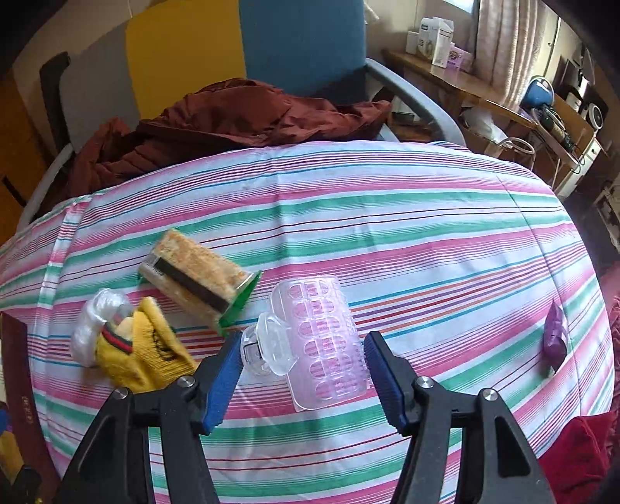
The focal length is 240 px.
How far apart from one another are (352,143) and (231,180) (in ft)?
0.52

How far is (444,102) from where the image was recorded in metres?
0.49

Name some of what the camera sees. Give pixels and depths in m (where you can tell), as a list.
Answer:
- maroon jacket (232,120): 0.308 m
- white plastic bag (94,328)
- clear pink plastic case (319,342)
- small purple packet (554,335)
- cluttered side desk (503,97)
- wrapped sponge pack (197,277): 0.167 m

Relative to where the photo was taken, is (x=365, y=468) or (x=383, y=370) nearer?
(x=383, y=370)

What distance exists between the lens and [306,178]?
23.7 centimetres

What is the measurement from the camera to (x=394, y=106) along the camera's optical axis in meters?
0.94

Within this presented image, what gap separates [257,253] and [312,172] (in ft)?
0.37

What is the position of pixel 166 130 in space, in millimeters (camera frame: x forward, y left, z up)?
(292, 227, 230)

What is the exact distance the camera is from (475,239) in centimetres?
20.4

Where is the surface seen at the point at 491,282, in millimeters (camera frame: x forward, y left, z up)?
(181, -184, -11)

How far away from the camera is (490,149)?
554 mm

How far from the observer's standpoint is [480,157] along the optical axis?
28.0 cm

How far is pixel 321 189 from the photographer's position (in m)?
0.23

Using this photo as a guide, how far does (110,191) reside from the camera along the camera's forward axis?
0.823 feet

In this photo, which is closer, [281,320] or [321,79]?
[281,320]

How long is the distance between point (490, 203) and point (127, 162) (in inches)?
22.08

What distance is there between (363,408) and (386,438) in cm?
3.0

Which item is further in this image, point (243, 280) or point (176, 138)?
point (176, 138)
